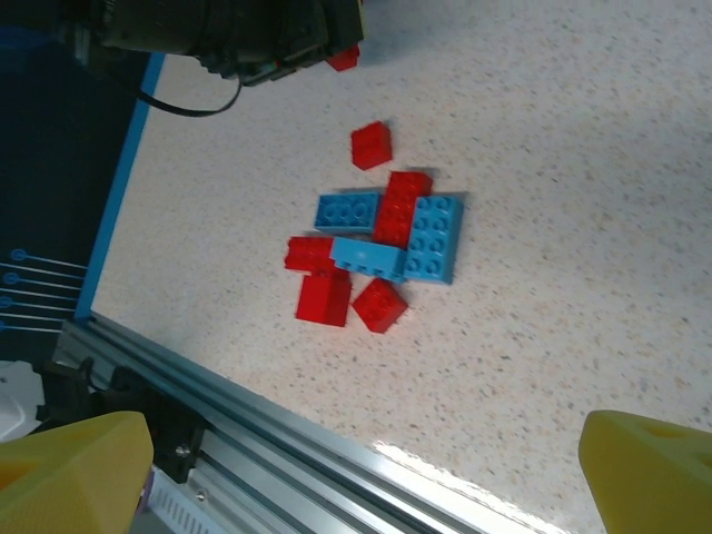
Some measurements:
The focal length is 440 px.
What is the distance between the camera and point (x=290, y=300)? 419 mm
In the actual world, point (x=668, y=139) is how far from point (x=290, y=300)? 317 mm
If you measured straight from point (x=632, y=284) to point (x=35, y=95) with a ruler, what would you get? 785 mm
